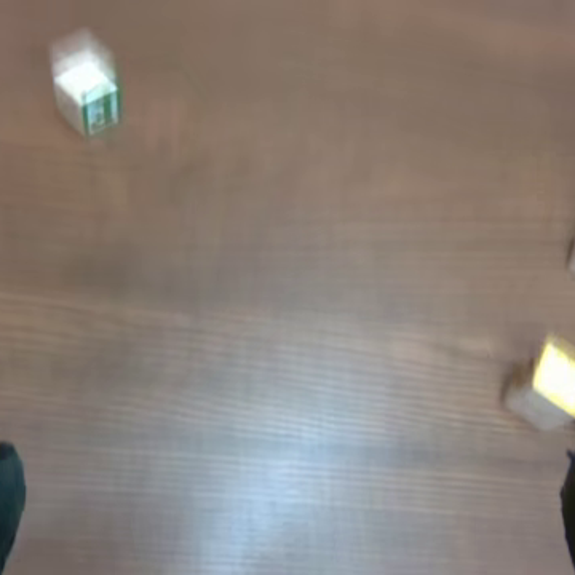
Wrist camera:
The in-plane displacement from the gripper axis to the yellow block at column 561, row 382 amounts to 15 centimetres right and 10 centimetres down.
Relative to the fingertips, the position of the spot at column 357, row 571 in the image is lower.
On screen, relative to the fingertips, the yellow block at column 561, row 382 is higher.
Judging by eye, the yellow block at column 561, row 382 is 28 centimetres from the camera.
